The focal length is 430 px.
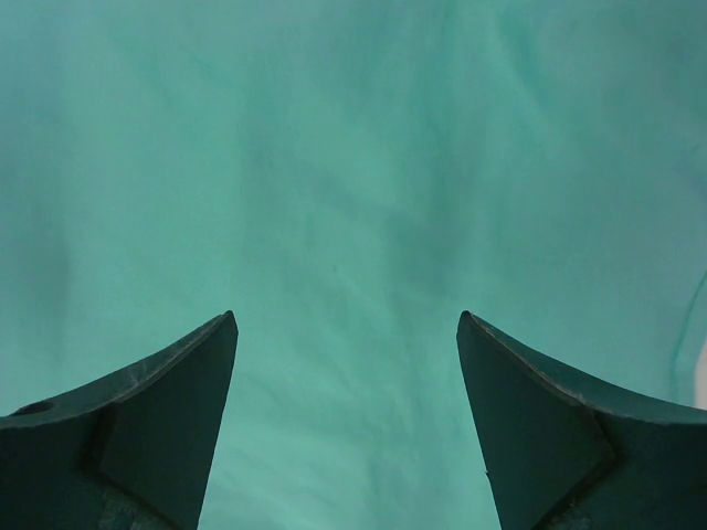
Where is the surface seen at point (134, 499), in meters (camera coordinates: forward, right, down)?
(0.080, -0.041, 0.044)

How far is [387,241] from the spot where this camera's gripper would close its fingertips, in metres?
0.127

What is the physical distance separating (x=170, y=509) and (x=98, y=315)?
0.798ft

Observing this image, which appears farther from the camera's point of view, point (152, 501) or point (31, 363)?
point (31, 363)

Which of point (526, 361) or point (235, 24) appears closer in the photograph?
point (526, 361)

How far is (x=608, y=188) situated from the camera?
0.250 metres

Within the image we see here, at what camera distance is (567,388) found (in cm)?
8.4

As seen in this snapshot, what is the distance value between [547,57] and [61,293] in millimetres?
351

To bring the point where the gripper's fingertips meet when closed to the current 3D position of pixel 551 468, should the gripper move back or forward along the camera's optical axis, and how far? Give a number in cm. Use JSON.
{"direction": "back", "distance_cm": 6.7}

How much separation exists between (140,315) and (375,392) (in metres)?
0.167

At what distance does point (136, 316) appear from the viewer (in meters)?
0.294

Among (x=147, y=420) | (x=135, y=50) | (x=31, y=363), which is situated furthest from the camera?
(x=31, y=363)

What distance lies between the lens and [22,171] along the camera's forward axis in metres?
0.296

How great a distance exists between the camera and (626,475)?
5.9cm

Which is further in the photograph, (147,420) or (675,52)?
(675,52)

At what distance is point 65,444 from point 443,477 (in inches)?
10.30

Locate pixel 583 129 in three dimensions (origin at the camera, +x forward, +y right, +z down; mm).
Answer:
(249, 135, -80)

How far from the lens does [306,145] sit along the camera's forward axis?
270 mm

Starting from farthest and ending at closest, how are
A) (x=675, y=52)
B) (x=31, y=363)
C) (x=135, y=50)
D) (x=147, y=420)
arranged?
(x=31, y=363), (x=135, y=50), (x=675, y=52), (x=147, y=420)

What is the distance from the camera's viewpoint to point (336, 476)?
11.24 inches

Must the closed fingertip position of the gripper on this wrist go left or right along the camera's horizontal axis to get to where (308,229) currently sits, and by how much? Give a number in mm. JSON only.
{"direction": "left", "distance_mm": 25}

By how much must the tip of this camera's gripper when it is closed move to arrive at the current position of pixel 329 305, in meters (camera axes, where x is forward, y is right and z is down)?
(0.128, -0.012, 0.004)

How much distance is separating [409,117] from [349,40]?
2.36 inches

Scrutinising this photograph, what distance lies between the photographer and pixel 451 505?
0.277 m

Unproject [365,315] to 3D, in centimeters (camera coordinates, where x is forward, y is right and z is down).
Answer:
(27.4, 0.9, 3.1)

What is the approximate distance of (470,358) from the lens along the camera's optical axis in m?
0.137

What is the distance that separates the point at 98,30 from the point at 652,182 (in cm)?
35.9
